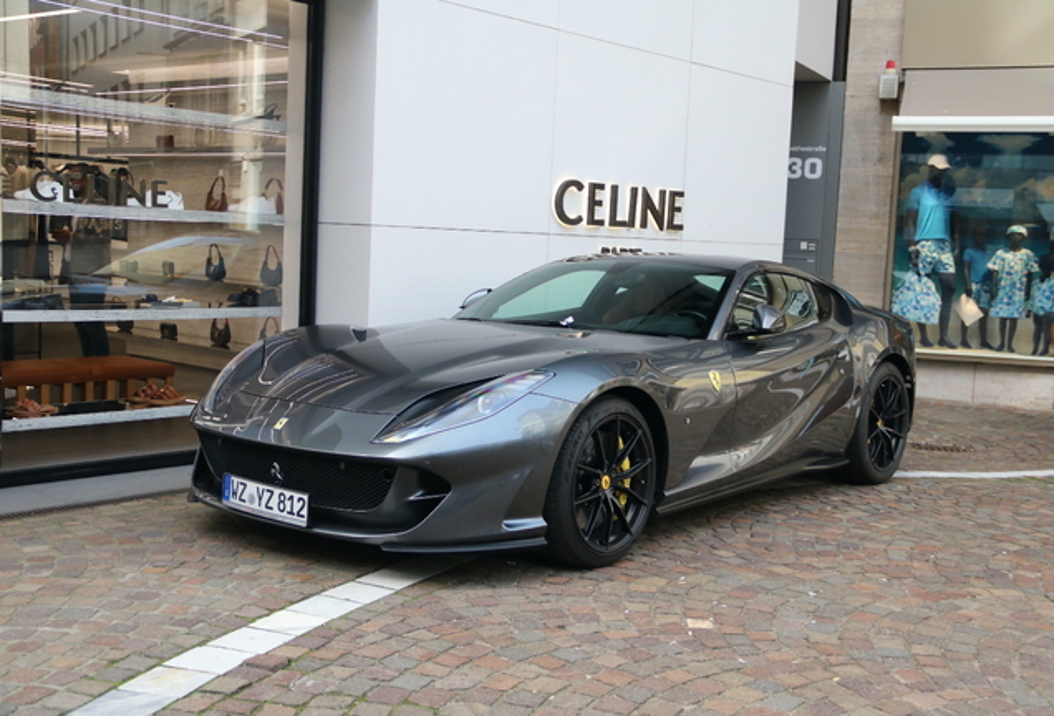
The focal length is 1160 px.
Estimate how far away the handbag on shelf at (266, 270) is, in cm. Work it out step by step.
Endpoints: (271, 245), (270, 287)
True size ≈ 28.4 cm
Apparent size = √((271 − 270)² + (287 − 245)²) = 42 px
Depth = focal length × true size ÷ apparent size = 1160 × 28.4 ÷ 42 = 784.4 cm
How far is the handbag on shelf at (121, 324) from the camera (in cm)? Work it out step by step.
Endpoints: (117, 297), (127, 334)
True size ≈ 23.2 cm
Apparent size = √((127 − 117)² + (334 − 297)²) = 38 px
Depth = focal length × true size ÷ apparent size = 1160 × 23.2 ÷ 38 = 708.2 cm
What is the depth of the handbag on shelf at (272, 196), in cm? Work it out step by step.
Endpoints: (273, 177), (275, 213)
True size ≈ 24.3 cm
Apparent size = √((275 − 273)² + (213 − 177)²) = 36 px
Depth = focal length × true size ÷ apparent size = 1160 × 24.3 ÷ 36 = 783.0 cm
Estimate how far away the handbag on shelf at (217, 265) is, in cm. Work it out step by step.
Endpoints: (215, 243), (215, 281)
True size ≈ 24.4 cm
Apparent size = 281 − 243 = 38 px
Depth = focal length × true size ÷ apparent size = 1160 × 24.4 ÷ 38 = 744.8 cm
